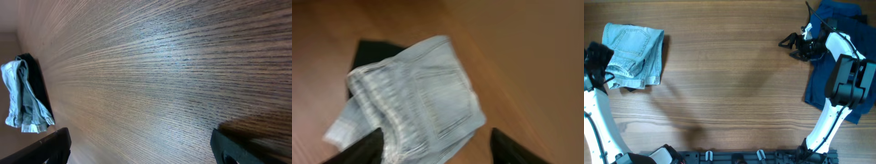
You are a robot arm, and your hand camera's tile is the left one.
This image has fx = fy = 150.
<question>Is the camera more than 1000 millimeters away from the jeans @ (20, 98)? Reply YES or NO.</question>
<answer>NO</answer>
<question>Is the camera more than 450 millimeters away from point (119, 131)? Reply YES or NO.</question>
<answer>NO</answer>
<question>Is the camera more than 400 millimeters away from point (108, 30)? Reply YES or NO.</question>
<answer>NO</answer>
